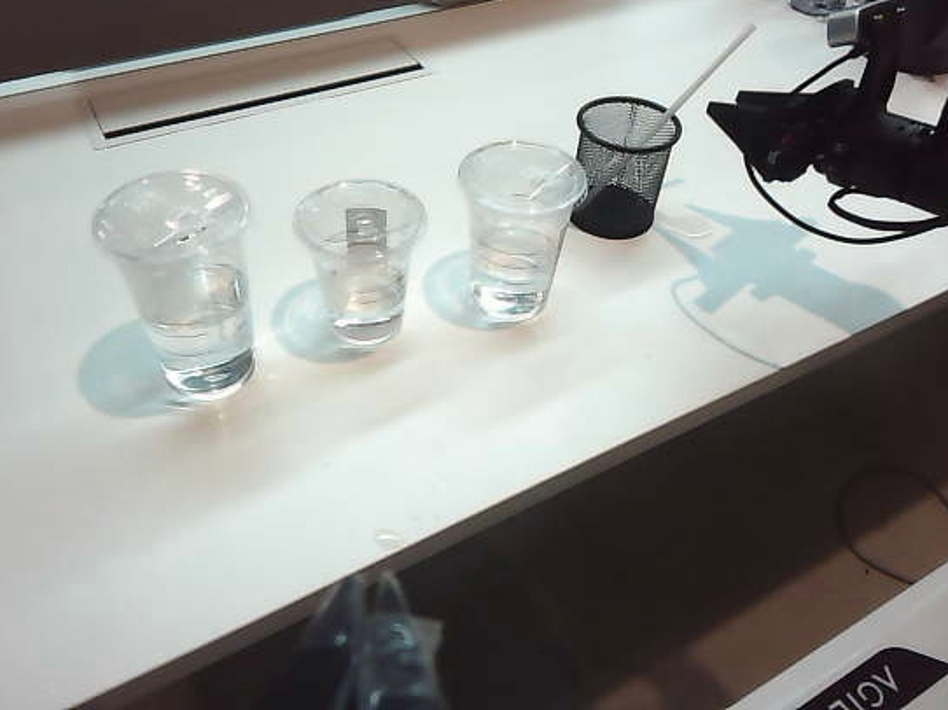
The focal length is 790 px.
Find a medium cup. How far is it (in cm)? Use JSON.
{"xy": [523, 186], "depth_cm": 60.9}
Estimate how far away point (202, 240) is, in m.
0.49
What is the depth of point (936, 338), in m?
1.60
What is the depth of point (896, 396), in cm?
148.6
